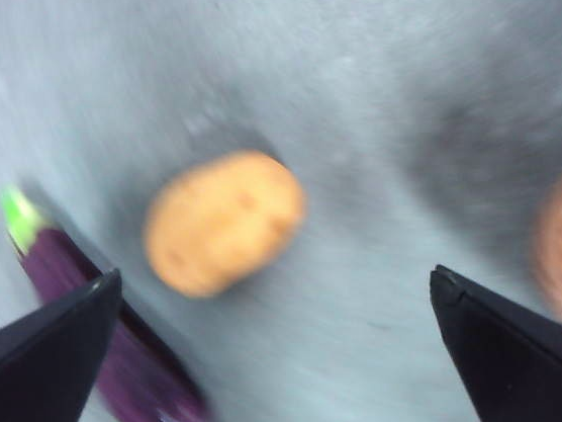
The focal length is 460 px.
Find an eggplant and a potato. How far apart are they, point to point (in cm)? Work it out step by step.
Eggplant: at (136, 369), depth ~ 24.0 cm
Potato: at (221, 223), depth ~ 24.0 cm
Offset in the image plane ~ 8.8 cm
Depth offset = 24.0 - 24.0 = 0.0 cm
Total distance = sqrt(offset in the image plane**2 + depth offset**2) = sqrt(8.8**2 + 0.0**2) = 8.8 cm
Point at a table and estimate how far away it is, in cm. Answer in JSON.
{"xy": [371, 129], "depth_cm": 30.4}
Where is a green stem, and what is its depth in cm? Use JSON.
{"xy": [17, 212], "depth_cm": 27.1}
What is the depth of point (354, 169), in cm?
29.8
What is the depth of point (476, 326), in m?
0.108
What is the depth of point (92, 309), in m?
0.112
